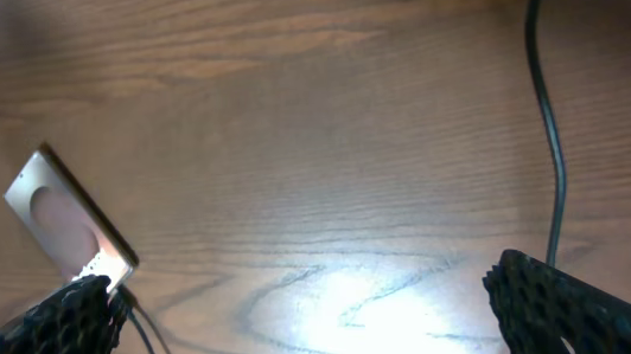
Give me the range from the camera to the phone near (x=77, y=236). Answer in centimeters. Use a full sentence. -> The camera is separated from the phone near (x=77, y=236) by 38.2cm.
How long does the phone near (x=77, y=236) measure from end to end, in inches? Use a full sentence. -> The estimate for the length of the phone near (x=77, y=236) is 6.3in.
